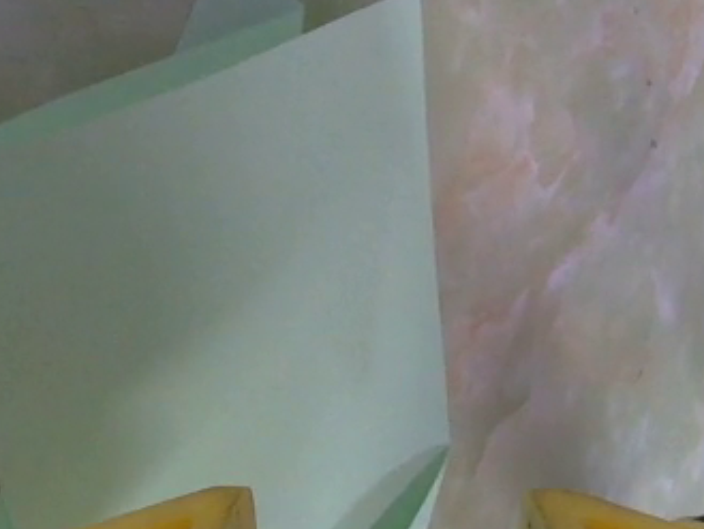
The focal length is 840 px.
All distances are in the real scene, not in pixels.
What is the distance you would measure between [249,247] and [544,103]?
0.314 ft

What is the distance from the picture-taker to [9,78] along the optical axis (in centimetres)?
10.5

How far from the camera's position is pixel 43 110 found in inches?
4.30

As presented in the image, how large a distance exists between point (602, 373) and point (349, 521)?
0.357 ft

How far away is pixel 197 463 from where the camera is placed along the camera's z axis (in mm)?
136

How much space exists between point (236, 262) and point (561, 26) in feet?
0.364

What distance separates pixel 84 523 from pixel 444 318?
0.286ft

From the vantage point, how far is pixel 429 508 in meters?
0.188

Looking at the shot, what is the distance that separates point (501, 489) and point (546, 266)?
0.185 ft

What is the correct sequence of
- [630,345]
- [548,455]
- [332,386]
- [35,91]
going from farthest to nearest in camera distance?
[630,345], [548,455], [332,386], [35,91]

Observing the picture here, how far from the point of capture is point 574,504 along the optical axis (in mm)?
85

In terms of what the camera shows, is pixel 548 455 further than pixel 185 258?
Yes

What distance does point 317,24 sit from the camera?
0.466 ft

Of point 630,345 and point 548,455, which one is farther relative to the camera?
point 630,345

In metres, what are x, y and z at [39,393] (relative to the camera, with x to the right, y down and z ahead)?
(-0.042, 0.017, 0.115)

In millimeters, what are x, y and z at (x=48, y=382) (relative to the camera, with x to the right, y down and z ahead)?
(-41, 16, 115)

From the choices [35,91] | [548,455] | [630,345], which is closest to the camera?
[35,91]

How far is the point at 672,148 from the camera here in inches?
10.26

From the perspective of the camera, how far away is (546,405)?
222 millimetres

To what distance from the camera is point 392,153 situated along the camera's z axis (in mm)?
160

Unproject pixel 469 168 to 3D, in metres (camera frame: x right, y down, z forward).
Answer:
(0.026, -0.021, 0.181)

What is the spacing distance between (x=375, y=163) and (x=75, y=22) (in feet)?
0.208

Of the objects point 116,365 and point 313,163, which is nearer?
point 116,365
